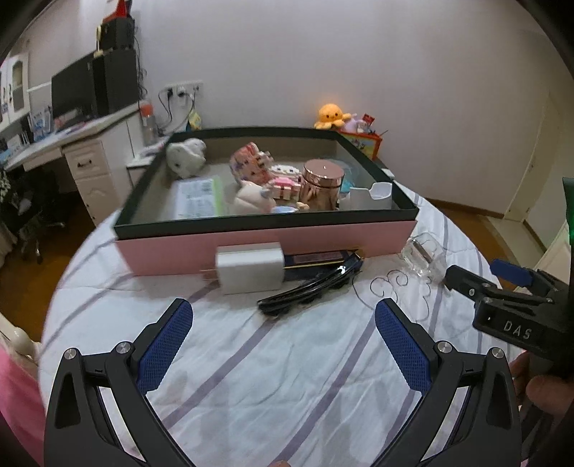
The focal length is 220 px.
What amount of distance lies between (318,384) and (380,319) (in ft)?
0.22

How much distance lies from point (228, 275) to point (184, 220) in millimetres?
52

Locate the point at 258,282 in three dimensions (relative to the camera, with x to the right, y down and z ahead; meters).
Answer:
(-0.018, 0.036, 0.169)

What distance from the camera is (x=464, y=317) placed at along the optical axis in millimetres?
158

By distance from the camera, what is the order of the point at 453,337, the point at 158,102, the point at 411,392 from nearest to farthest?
the point at 411,392 < the point at 453,337 < the point at 158,102

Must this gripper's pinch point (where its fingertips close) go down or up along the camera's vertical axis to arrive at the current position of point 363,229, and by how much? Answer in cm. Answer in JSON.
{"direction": "up", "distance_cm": 4.1}

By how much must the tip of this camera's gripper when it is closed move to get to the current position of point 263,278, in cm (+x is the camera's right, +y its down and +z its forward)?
(-1.4, -0.2, 3.7)

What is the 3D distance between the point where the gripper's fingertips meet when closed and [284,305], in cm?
3.2

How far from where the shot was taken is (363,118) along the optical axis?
118.2 centimetres

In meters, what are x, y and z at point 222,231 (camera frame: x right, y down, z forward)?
(-0.043, -0.003, 0.159)

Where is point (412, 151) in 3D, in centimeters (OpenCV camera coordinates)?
(96.9, -62.9, 134.2)

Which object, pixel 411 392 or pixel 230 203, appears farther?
pixel 230 203

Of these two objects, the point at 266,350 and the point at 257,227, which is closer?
the point at 266,350

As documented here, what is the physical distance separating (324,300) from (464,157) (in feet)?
6.81

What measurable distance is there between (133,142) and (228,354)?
129.4cm

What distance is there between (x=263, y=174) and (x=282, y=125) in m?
1.15

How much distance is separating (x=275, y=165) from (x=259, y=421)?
331 millimetres

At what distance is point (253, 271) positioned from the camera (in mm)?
161

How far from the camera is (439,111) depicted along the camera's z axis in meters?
1.10

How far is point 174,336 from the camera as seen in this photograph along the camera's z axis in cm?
8.4

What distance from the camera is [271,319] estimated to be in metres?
0.16

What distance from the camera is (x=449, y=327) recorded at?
0.501ft

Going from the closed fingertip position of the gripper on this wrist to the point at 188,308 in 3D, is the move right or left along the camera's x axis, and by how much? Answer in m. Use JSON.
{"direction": "left", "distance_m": 0.047}

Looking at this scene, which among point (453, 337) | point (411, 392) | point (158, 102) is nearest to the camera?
point (411, 392)

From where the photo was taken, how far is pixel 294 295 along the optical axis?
0.16 metres

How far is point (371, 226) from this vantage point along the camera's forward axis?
0.18 m
